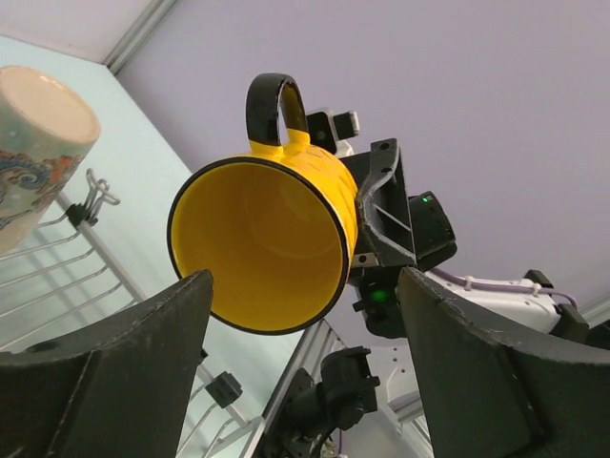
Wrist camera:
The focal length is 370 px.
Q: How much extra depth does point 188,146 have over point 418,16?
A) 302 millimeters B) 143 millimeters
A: B)
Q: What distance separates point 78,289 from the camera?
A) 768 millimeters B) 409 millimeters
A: B)
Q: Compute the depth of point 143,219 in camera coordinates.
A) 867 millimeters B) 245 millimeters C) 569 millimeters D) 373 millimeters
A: C)
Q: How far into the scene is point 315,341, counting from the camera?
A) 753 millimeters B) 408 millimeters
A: A)
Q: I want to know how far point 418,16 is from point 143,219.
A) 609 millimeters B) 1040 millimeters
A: A)
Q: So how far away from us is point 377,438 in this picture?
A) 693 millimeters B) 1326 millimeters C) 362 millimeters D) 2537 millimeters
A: A)
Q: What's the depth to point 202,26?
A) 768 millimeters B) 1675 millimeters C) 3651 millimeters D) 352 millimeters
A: A)
